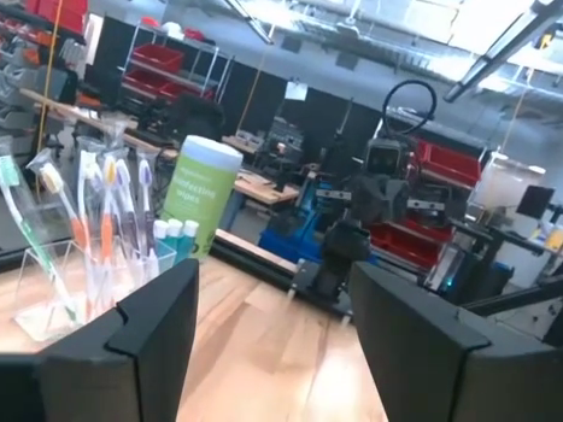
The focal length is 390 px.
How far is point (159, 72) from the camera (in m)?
4.807
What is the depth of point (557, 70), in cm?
377.3
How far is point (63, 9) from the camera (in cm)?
250.6
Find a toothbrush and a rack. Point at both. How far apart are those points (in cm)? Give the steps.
Toothbrush: at (48, 173), depth ≈ 41.1 cm
Rack: at (156, 78), depth ≈ 481.8 cm
Gap across the image ≈ 176.4 cm
Depth gap = 481.8 − 41.1 = 440.7 cm
Distance = √(gap across the image² + depth gap²) = √(176.4² + 440.7²) = 474.7 cm
